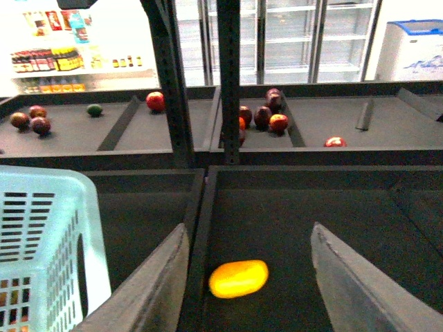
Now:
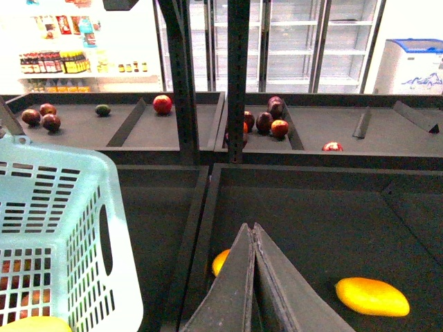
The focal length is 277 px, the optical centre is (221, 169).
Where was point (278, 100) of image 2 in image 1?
[276, 92]
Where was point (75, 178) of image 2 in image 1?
[50, 202]
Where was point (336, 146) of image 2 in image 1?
[338, 141]
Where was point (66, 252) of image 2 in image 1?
[46, 281]
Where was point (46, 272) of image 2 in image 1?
[25, 306]
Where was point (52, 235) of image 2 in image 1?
[31, 262]
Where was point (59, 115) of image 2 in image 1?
[50, 117]
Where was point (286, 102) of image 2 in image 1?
[285, 94]
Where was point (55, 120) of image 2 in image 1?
[44, 123]
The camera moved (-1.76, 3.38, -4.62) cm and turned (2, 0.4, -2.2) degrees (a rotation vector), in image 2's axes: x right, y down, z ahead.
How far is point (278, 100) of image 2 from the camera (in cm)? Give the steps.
Match in image 1: (276, 92)
Lens distortion: small
Corrected for the turn = (276, 92) rotated by (-2, -0.4, 2.2) degrees = (276, 105)
Shift in y = 105 - 100 = 5 px, too small to triangulate
Estimated depth: about 135.4 cm
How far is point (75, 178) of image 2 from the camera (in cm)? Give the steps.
Match in image 1: (50, 202)
Lens distortion: small
Corrected for the turn = (50, 202) rotated by (-2, -0.4, 2.2) degrees = (45, 205)
Shift in x = 45 - 75 = -30 px
Pixels from centre = 45 - 221 = -176 px
Depth = (focal length * move right - pixels from centre * move ahead) / shift = (277 * (-1.76) - (-176) * (-4.62)) / (-30) = (-487.52 - 813.12) / (-30) = -1300.64 / (-30) = 43.4 cm
